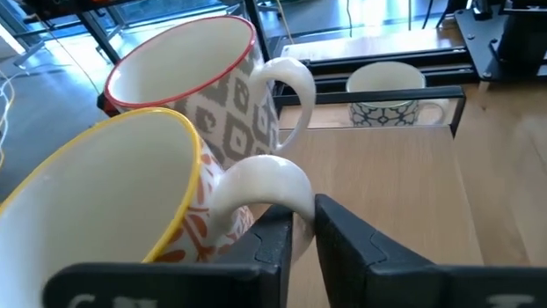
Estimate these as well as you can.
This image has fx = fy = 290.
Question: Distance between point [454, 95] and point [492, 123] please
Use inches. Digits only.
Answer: 10.1

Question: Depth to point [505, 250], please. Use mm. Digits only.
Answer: 278

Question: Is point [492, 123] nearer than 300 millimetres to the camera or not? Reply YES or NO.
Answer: NO

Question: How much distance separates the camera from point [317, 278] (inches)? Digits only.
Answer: 6.4

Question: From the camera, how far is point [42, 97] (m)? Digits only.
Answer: 2.702

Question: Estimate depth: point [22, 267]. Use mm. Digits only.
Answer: 92

